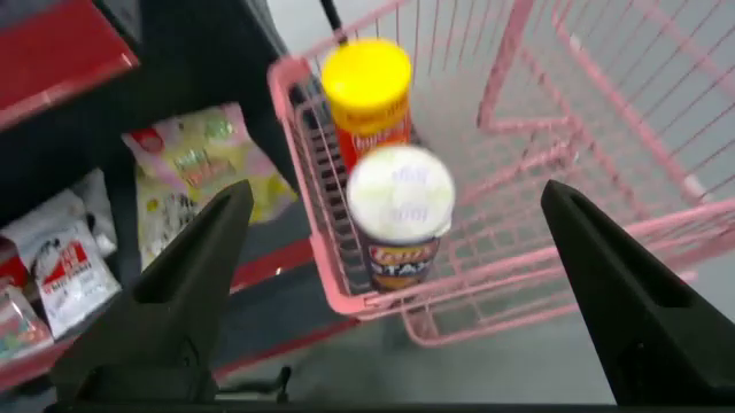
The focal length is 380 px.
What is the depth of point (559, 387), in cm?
89.2
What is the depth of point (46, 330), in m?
0.642
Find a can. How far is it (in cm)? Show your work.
Location: (402, 195)
Endpoints: (356, 228), (454, 200)
Size in the image = sqrt((454 - 356)^2 + (228 - 200)^2) = 102 px
Real size ≈ 6.2 cm
Distance = focal length * real size / size in the image = 380 * 6.2 / 102 = 23.1 cm
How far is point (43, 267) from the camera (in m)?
0.642
